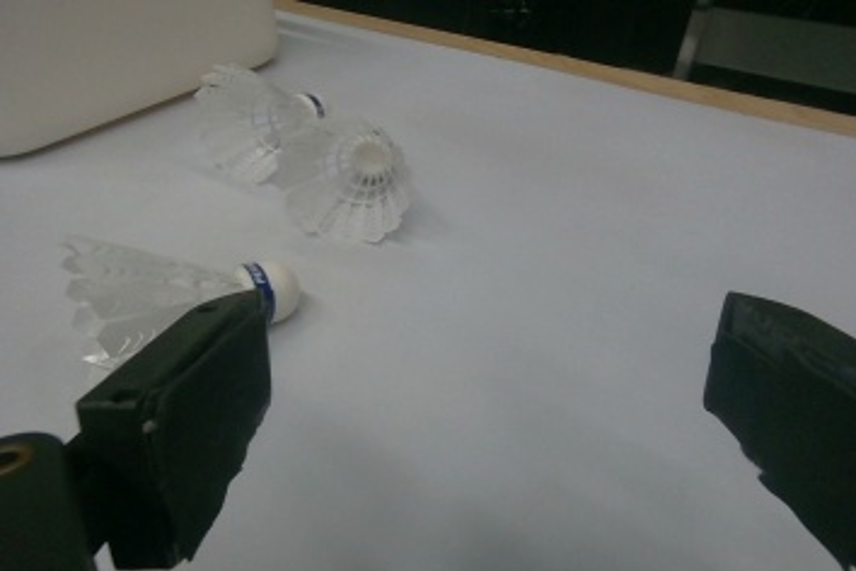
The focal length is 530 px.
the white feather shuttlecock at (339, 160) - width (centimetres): 6.3
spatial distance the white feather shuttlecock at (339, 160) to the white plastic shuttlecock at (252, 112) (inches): 4.0
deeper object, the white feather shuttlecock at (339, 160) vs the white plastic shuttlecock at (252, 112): white plastic shuttlecock
